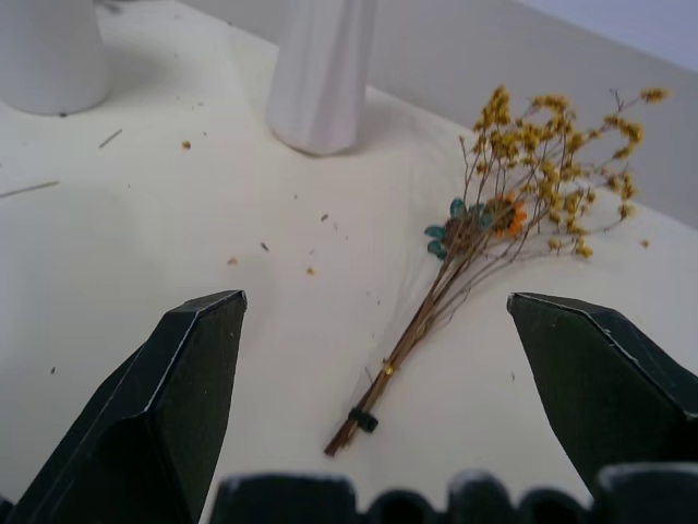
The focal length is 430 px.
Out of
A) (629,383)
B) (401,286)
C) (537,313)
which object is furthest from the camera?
(401,286)

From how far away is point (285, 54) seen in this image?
30.7cm

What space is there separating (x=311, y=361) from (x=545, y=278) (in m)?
0.186

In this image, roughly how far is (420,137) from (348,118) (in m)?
0.101

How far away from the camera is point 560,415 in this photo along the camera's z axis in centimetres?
8.4

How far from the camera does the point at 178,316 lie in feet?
0.252

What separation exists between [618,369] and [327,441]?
0.171 meters

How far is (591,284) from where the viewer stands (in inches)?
12.63

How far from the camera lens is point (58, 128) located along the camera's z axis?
0.309 metres

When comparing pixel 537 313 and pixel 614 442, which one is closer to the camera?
pixel 614 442

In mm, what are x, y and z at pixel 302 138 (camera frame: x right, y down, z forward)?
(-32, -97, 339)

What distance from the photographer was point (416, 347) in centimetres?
26.0

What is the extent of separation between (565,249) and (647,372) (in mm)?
302

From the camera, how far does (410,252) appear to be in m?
0.308

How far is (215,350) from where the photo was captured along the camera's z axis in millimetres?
82

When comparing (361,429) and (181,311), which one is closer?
(181,311)

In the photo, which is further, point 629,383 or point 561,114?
point 561,114

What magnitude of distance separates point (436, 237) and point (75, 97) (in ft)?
0.926

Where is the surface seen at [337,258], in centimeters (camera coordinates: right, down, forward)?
(-0.4, -0.2, 29.2)

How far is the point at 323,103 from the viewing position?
31.8 centimetres

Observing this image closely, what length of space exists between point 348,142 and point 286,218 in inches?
3.70

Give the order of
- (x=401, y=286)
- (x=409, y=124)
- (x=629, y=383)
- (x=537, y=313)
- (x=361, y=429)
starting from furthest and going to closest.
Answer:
(x=409, y=124) > (x=401, y=286) > (x=361, y=429) > (x=537, y=313) > (x=629, y=383)

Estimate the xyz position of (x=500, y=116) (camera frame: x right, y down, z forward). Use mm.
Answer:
(114, -106, 313)
